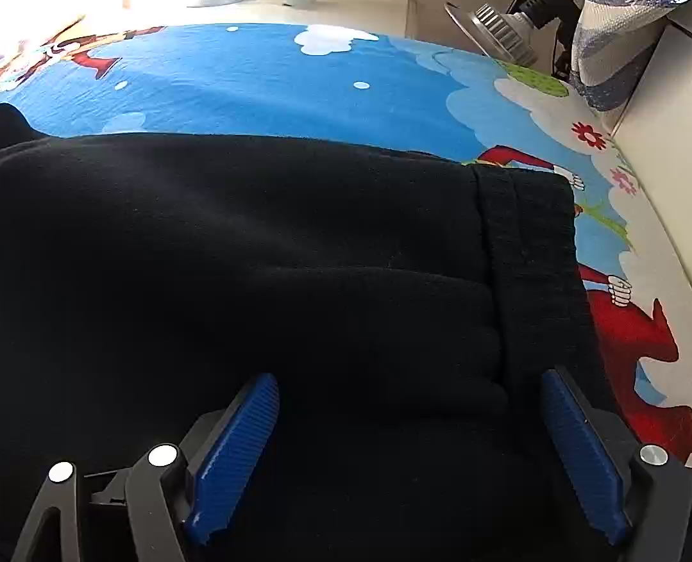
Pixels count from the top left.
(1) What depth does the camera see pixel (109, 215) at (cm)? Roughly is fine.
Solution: Around 12cm.
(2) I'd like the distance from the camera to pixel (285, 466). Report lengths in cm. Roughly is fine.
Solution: 10cm.
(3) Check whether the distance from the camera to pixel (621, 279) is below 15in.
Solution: yes
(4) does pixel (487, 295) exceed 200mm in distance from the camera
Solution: no
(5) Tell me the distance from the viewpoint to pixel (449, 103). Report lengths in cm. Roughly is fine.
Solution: Estimated at 27cm.
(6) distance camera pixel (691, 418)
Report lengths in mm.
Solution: Roughly 130mm from the viewpoint.
